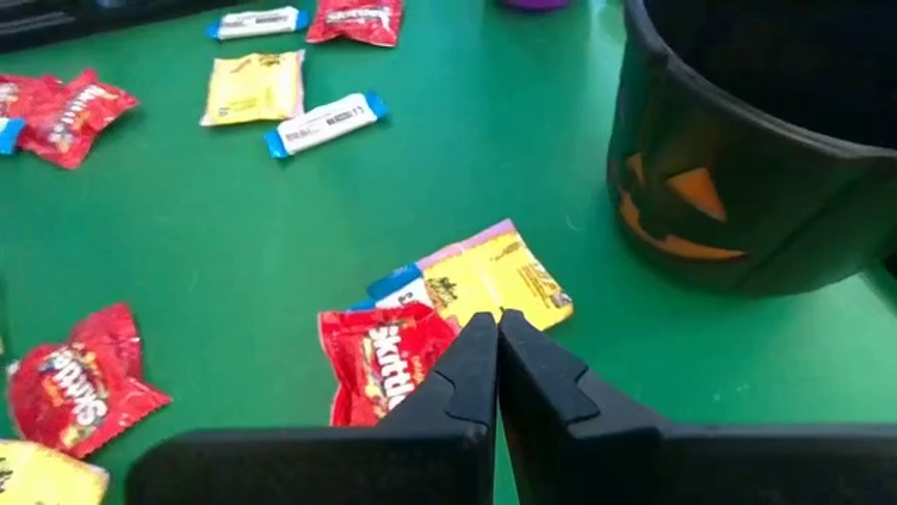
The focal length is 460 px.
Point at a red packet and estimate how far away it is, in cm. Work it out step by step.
Location: (362, 20)
Edges: (313, 23), (400, 23)
Size in pixels = 400 − 313 = 87 px
Actual size ≈ 8.2 cm
Distance from the camera = focal length × actual size ÷ size in pixels = 460 × 8.2 ÷ 87 = 43.4 cm
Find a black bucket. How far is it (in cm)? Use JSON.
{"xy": [751, 160], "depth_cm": 16.5}
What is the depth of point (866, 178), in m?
0.15
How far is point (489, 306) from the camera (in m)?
0.26
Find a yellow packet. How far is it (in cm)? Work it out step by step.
Location: (257, 91)
Edges: (208, 91), (302, 85)
Size in pixels = √((302 − 208)² + (91 − 85)²) = 94 px
Actual size ≈ 8.1 cm
Distance from the camera = focal length × actual size ÷ size in pixels = 460 × 8.1 ÷ 94 = 39.6 cm
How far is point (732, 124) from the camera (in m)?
0.16
